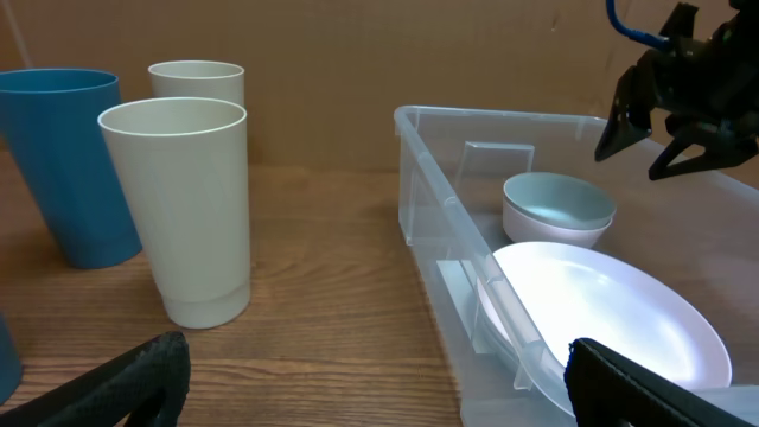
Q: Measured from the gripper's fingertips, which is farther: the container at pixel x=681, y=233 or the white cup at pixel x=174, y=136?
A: The container.
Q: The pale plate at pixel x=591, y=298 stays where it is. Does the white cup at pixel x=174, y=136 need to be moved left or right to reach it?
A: Right.
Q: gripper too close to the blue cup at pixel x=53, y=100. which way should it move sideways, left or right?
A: Right.
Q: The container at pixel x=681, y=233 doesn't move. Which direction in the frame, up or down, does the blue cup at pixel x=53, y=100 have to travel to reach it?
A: Down.
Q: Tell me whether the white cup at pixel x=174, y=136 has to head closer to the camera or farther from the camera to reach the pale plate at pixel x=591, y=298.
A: Farther.
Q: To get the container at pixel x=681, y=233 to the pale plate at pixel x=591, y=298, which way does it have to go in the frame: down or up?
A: Down.
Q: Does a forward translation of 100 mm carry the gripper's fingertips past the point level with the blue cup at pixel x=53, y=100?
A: No.
